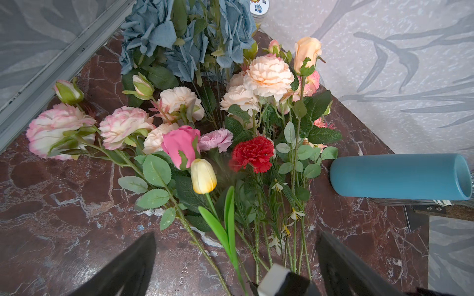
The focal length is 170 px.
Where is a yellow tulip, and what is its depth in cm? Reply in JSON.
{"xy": [203, 175], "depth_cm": 21.0}
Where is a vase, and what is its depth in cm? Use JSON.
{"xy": [389, 176], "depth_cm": 33.3}
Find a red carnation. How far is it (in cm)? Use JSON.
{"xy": [252, 151], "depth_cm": 24.8}
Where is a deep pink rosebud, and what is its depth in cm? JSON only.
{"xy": [178, 139], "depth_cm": 23.0}
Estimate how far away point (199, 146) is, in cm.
25.1
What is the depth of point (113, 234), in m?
0.251
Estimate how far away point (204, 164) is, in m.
0.213
